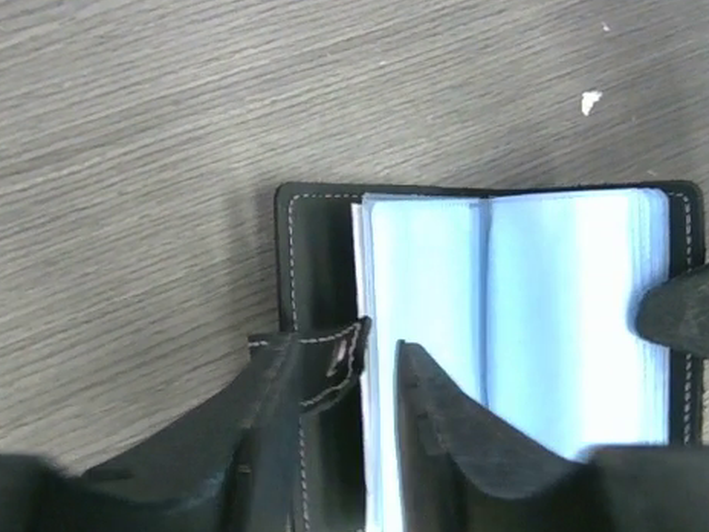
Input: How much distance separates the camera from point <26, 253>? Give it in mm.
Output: Depth: 186 mm.
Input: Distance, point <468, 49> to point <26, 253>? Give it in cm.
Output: ~15.3 cm
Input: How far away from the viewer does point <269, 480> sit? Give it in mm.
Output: 100 mm, roughly.
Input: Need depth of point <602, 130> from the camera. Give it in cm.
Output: Estimated at 24.0 cm.
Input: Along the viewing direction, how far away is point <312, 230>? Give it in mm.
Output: Around 199 mm.
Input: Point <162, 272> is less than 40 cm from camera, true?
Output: yes
